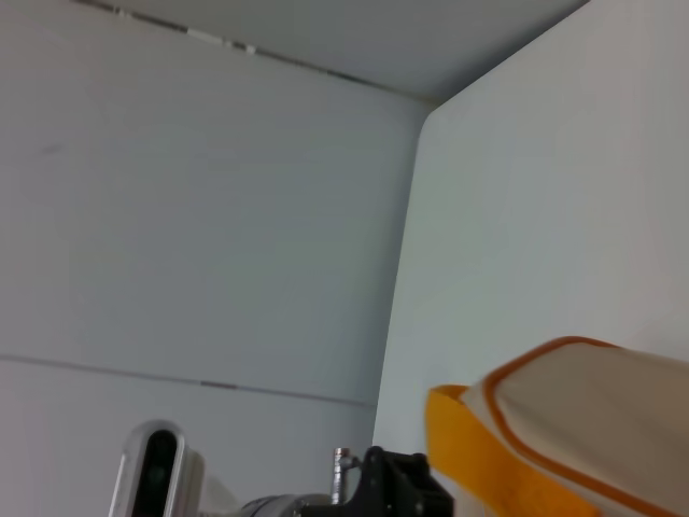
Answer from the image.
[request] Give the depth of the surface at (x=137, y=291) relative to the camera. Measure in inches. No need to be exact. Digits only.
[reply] 30
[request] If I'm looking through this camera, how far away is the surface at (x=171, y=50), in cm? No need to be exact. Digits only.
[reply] 78
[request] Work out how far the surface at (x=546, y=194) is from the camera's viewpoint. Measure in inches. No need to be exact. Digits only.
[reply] 21
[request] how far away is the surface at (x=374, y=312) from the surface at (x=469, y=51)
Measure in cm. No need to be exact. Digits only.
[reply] 34
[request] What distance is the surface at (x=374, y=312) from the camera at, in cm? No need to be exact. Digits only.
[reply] 85
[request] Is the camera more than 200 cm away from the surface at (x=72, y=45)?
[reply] No.
